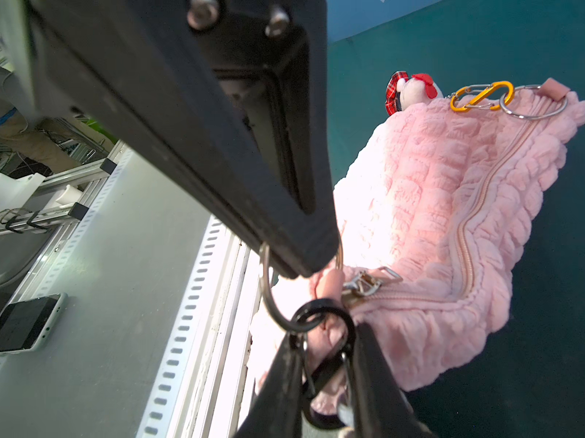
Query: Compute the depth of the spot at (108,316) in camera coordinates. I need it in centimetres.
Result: 39.8
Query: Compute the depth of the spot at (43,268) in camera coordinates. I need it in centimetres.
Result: 57.1
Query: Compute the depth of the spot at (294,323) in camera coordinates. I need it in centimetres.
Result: 8.2
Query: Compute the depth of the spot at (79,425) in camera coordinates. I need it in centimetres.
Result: 32.1
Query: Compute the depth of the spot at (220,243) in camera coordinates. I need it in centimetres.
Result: 36.6
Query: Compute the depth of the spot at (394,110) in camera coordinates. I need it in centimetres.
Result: 32.4
